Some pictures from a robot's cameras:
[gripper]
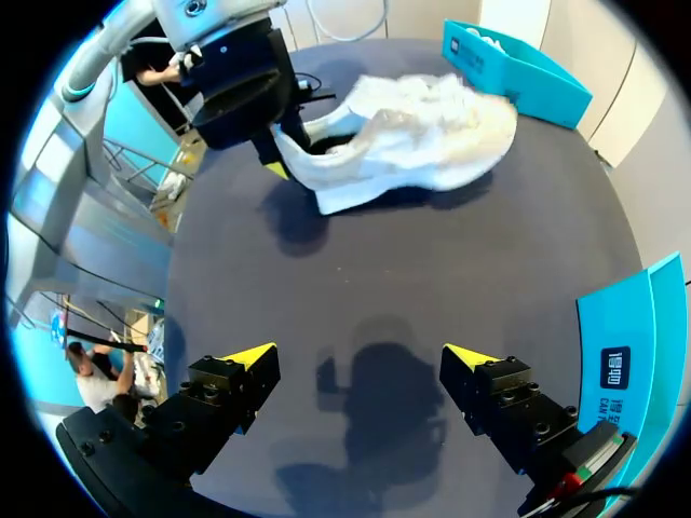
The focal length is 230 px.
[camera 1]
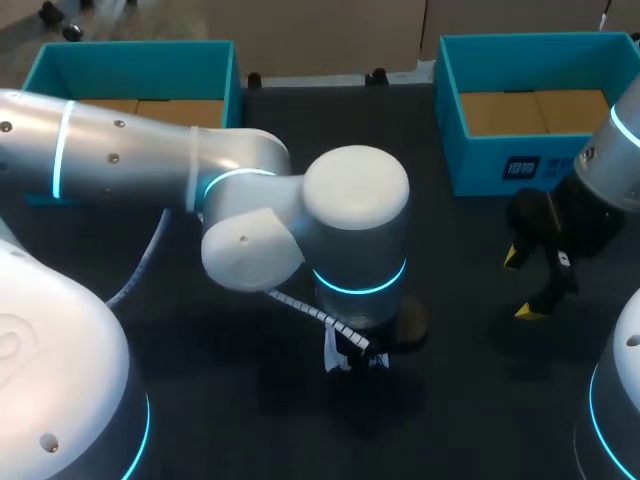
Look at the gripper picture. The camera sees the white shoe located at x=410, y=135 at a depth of 7.8 inches.
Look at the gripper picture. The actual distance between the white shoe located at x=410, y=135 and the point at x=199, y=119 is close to 7.7 inches.
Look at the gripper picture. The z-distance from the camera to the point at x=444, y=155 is 8.3 inches.
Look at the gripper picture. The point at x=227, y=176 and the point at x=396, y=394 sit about 17.1 inches from each other.
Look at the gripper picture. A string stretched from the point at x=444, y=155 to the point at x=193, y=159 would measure 92.6 inches.
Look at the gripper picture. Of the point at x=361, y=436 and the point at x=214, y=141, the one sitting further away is the point at x=361, y=436.
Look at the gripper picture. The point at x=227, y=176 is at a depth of 13.5 inches.
